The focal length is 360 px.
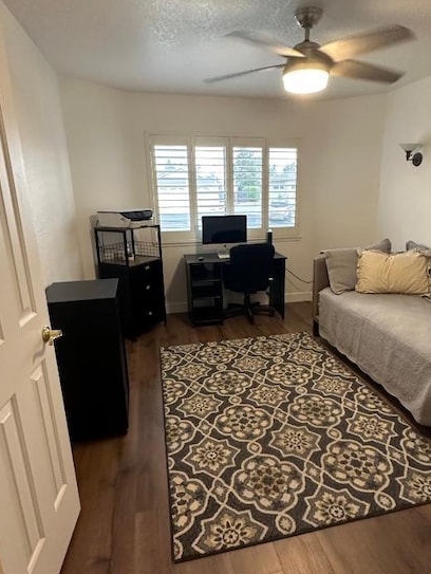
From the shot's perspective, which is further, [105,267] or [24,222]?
[105,267]

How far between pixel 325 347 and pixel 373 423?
115cm

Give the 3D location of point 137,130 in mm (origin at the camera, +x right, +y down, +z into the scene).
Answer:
(-810, -1679, 4027)

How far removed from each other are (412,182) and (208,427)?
10.5ft

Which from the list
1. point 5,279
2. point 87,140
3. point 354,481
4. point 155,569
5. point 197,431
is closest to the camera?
point 5,279

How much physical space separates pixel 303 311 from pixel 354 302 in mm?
1392

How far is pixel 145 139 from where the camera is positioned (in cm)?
405

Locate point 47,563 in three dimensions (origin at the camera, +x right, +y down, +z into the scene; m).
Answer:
(-0.60, 1.01, 1.36)

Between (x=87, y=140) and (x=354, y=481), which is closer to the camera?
(x=354, y=481)

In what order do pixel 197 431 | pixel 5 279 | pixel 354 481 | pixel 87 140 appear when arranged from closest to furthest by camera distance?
pixel 5 279, pixel 354 481, pixel 197 431, pixel 87 140

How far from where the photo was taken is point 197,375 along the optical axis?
2.95 m

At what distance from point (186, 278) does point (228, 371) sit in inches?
63.0

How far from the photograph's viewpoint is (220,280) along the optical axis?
4052mm

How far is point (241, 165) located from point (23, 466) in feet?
12.3

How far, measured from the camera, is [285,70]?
219cm

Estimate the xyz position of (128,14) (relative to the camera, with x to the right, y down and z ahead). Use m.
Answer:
(-0.48, -1.55, 2.15)

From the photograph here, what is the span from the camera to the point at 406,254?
10.2 ft

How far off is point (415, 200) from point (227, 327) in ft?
7.80

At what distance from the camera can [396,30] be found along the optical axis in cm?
177

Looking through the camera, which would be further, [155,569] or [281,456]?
[281,456]

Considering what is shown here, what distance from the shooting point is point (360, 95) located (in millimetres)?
4020

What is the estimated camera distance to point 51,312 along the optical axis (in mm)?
2111

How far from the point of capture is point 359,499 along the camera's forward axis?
5.62 feet
